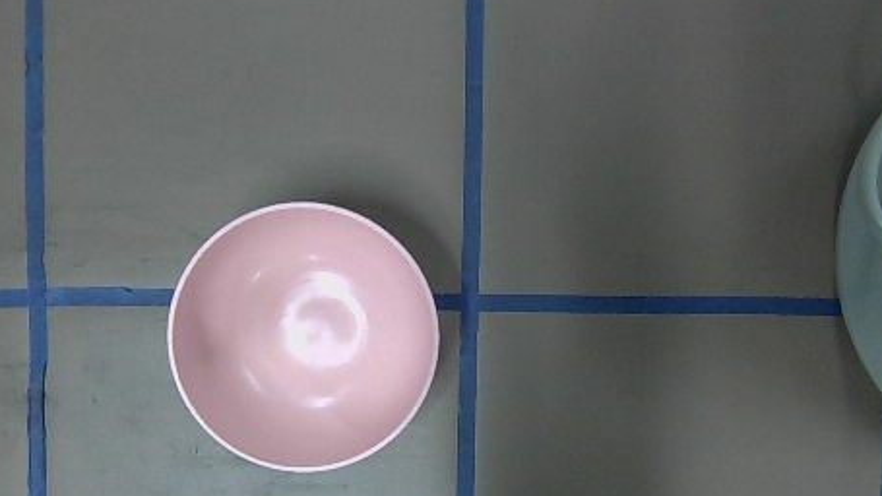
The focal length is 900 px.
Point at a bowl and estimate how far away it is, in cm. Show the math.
Pixel: (301, 334)
Opposite edges: (207, 242), (399, 433)
Apparent size = √((399 − 207)² + (433 − 242)²) = 271 px
True size ≈ 13.5 cm
Depth = focal length × true size ÷ apparent size = 900 × 13.5 ÷ 271 = 44.8 cm
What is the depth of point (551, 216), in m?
0.498
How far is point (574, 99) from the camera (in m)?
0.494
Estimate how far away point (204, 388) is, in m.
0.464
